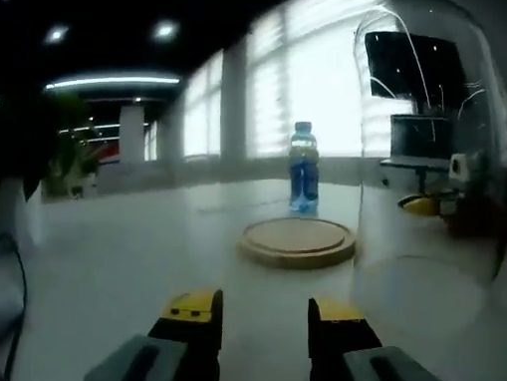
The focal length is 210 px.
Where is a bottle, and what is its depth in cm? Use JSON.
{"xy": [304, 156], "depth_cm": 47.6}
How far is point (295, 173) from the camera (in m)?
0.494
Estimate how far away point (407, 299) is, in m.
0.156
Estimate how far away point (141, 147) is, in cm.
410.7
